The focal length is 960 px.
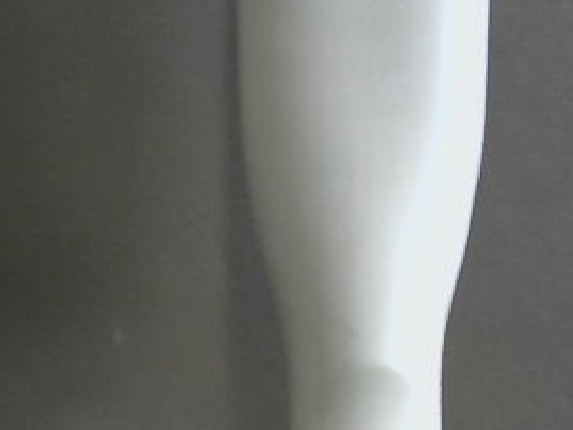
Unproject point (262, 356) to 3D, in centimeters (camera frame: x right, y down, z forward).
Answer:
(-0.6, 3.5, 23.9)

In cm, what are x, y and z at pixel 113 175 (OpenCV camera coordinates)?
(-4.3, -1.0, 23.9)

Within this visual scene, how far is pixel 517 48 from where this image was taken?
233mm

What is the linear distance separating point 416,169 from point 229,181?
0.121 metres

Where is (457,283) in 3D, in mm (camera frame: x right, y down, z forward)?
(42, 17, 236)

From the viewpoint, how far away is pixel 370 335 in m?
0.118

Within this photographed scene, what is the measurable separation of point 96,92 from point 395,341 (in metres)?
0.142

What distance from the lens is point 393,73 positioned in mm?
121

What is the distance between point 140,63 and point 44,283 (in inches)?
2.37

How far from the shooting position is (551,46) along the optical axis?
23.3 centimetres

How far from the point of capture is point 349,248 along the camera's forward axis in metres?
0.119

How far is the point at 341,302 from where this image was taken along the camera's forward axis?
4.69 inches

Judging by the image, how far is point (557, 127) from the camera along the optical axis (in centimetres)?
23.3

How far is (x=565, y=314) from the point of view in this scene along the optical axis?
235mm

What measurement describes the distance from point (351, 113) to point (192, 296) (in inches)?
5.02

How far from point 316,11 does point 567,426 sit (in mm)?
152

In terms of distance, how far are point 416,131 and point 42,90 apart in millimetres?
143

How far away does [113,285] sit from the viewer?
0.240 metres
